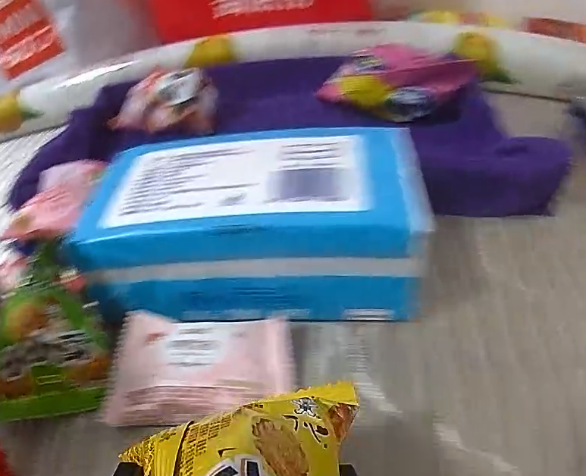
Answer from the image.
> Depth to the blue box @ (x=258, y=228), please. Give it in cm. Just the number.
18.5
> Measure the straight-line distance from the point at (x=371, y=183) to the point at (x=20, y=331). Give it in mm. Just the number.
164
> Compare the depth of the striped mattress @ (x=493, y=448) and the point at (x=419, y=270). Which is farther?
point at (x=419, y=270)
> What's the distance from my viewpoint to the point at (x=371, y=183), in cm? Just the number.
19.9
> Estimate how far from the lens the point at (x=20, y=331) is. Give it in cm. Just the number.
17.3
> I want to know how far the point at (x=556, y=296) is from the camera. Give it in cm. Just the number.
22.0
